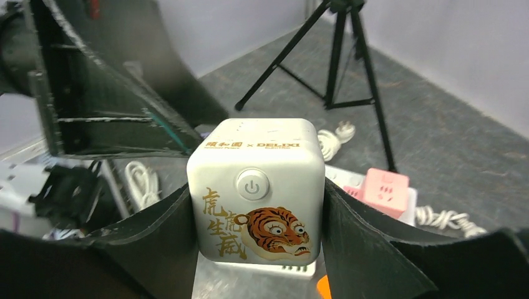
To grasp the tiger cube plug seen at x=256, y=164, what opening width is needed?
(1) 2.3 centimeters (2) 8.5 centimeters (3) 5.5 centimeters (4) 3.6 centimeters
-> 3
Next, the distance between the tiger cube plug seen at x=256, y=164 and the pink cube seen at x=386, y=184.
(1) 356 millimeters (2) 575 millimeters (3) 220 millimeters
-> 1
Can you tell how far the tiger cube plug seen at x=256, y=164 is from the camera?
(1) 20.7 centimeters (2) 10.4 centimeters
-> 2
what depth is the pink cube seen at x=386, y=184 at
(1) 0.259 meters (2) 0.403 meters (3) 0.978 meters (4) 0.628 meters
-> 2
